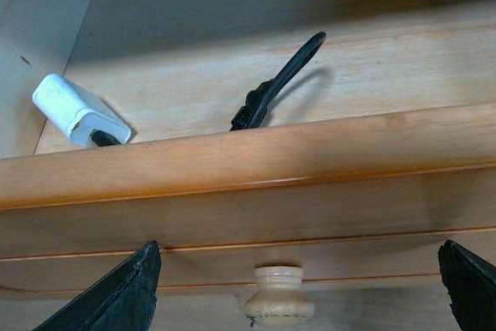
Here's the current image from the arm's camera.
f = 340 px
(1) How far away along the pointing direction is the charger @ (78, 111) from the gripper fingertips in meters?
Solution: 0.112 m
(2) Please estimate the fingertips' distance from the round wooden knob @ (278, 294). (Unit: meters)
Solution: 0.023 m
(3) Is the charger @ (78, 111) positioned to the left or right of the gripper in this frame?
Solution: left
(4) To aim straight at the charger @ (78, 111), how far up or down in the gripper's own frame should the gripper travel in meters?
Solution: 0.001 m up
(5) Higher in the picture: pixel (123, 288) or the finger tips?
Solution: the finger tips
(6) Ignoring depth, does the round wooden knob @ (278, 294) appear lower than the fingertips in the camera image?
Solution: yes
